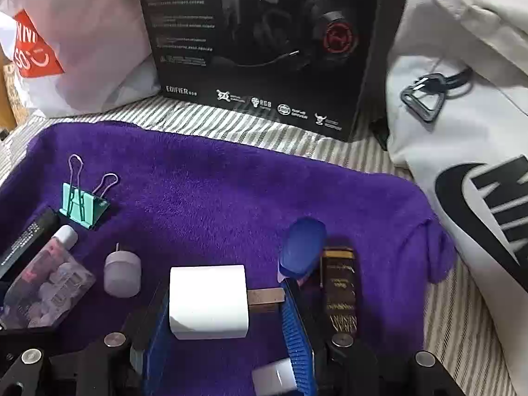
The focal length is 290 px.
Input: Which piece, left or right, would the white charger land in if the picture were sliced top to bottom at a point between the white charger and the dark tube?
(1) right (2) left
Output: 2
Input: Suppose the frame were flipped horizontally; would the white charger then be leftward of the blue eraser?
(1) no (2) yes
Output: 1
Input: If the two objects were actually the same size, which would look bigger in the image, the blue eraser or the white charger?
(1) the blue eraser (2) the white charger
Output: 2
